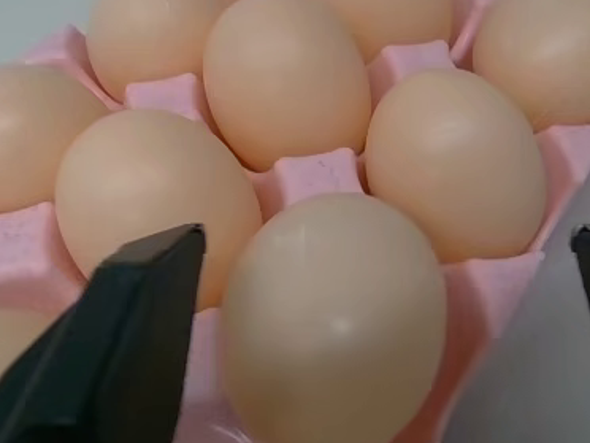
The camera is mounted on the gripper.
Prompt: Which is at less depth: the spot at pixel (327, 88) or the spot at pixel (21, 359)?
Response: The spot at pixel (21, 359)

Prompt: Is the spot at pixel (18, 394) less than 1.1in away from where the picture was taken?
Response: Nope

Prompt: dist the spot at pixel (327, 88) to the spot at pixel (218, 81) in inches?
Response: Roughly 1in

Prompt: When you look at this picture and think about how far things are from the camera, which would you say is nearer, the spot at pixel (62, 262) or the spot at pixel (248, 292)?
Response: The spot at pixel (248, 292)

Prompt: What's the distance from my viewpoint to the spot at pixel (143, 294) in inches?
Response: Roughly 3in

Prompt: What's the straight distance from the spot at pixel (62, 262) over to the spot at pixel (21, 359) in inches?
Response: Roughly 2in

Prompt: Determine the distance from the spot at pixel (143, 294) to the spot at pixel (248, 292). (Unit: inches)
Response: Roughly 1in

